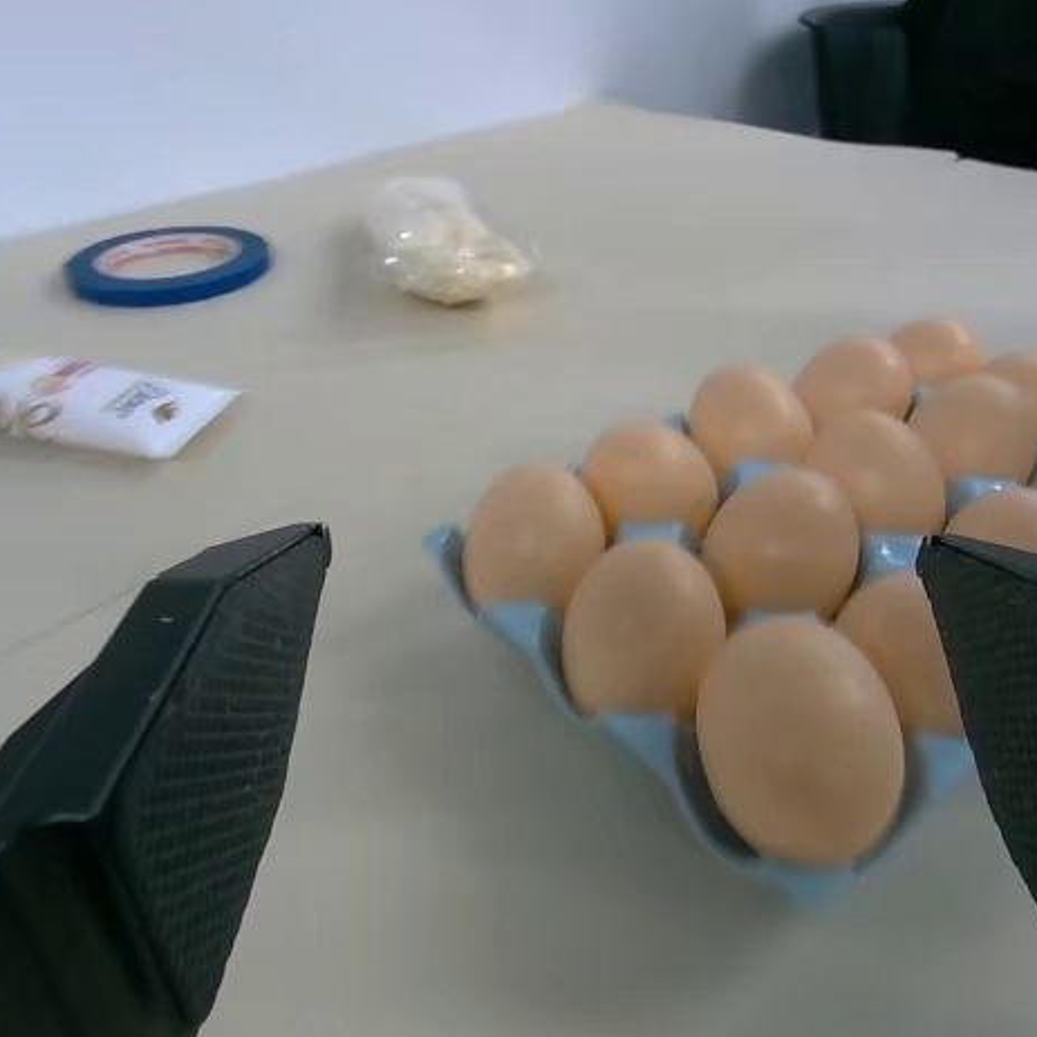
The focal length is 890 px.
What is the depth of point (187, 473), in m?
0.333
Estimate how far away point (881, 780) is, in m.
0.171
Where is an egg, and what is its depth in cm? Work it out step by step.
Position in the image: (800, 735)
Endpoints: (800, 619), (800, 863)
Size in pixels = 863 - 619 = 244 px
True size ≈ 4.9 cm
Distance = focal length * true size / size in pixels = 890 * 4.9 / 244 = 17.9 cm
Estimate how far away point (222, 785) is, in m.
0.072
